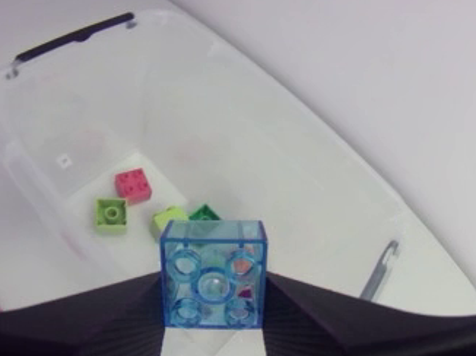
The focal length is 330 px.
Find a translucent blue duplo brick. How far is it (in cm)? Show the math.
Position in the image: (212, 275)
Edges: (213, 221), (213, 329)
Apparent size = 329 - 221 = 108 px
Real size ~ 3.3 cm
Distance = focal length * real size / apparent size = 330 * 3.3 / 108 = 10.1 cm
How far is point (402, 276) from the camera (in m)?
0.414
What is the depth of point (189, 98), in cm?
29.8
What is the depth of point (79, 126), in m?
0.278
